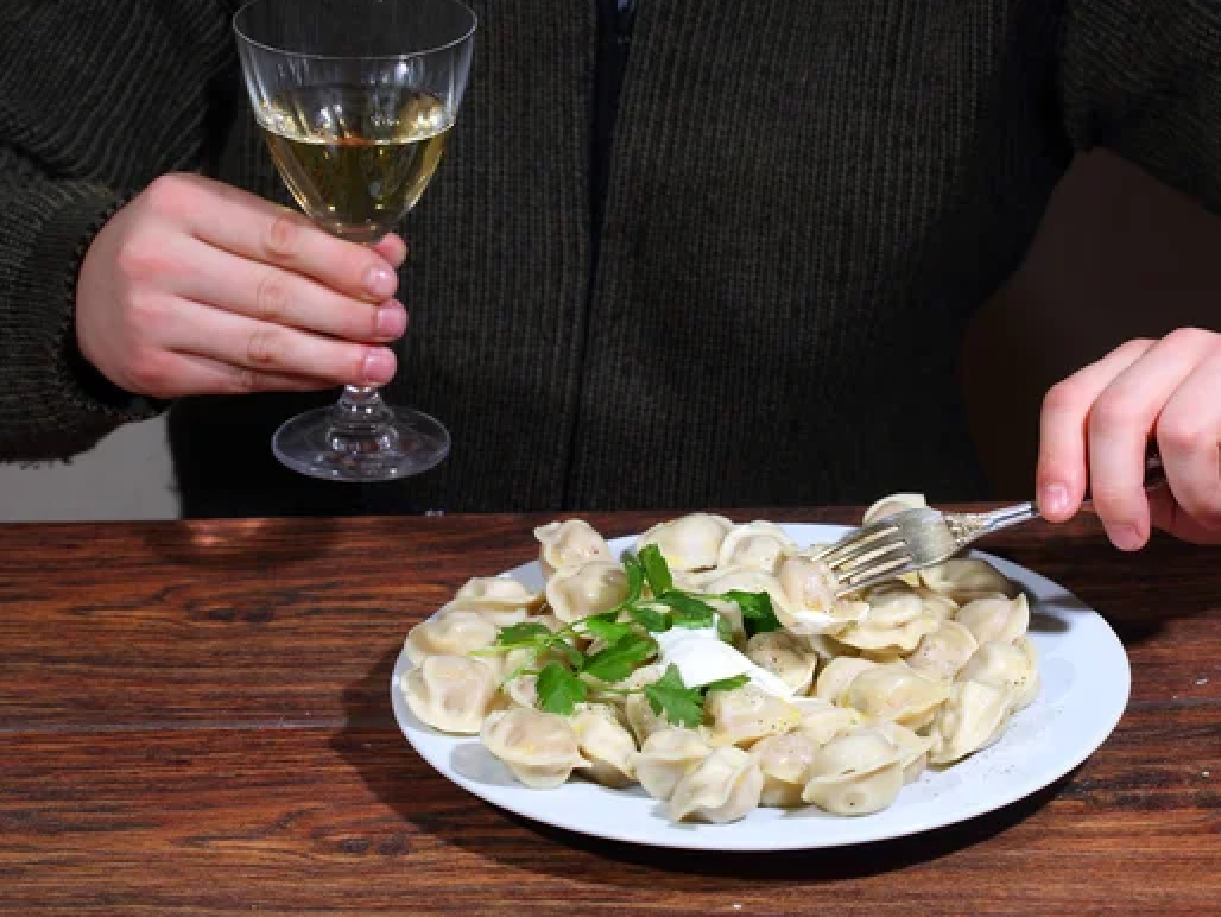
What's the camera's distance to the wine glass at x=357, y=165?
It's 1148 mm away.

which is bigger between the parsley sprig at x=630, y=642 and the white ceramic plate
I'd go with the white ceramic plate.

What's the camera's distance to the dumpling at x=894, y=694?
Somewhere near 985 mm.

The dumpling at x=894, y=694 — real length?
34 mm.

